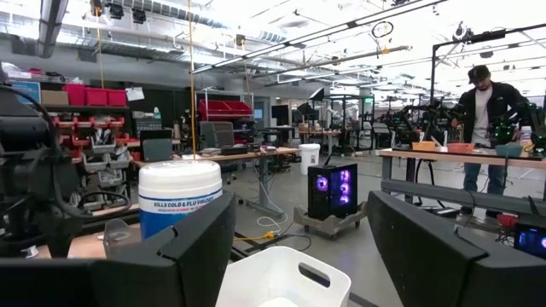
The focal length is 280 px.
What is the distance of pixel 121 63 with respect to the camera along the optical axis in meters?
4.696

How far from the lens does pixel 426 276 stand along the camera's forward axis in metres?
0.071

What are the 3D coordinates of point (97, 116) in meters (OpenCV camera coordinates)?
(-1.470, -0.319, 2.285)

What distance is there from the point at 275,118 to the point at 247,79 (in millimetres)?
1091

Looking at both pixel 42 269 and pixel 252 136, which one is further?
pixel 252 136

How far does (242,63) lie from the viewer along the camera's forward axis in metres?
5.339

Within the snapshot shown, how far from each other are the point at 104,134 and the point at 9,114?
6.894 ft

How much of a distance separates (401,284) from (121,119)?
2.693 m

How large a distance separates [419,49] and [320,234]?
4.292 m

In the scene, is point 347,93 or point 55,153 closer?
point 55,153

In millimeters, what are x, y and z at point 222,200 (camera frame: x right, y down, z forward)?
(-17, 16, 93)

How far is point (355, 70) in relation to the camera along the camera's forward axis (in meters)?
5.285

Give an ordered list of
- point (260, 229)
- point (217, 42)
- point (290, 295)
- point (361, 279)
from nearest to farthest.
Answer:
point (290, 295) → point (361, 279) → point (260, 229) → point (217, 42)

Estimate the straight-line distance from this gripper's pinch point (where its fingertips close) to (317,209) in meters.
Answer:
2.241

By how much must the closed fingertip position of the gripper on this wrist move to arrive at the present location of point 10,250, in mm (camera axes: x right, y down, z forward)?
(-403, 124, 299)

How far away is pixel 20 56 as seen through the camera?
412.0 centimetres

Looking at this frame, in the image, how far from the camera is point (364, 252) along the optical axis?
79.96 inches

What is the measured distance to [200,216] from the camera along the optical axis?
0.080 metres

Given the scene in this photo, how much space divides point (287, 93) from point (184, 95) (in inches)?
77.14

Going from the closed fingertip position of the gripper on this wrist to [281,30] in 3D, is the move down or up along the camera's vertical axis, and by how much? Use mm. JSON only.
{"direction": "up", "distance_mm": 2123}

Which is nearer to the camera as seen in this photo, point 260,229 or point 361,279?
point 361,279

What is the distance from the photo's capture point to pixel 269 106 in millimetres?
5276

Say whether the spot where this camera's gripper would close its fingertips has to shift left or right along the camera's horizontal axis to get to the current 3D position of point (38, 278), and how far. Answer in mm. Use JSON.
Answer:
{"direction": "left", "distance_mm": 41}

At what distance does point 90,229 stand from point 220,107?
3.232m

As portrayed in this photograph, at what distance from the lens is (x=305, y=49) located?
5314 millimetres

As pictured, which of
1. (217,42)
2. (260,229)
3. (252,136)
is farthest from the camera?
(217,42)

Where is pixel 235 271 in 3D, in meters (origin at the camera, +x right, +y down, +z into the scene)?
(-0.050, 0.151, 0.355)
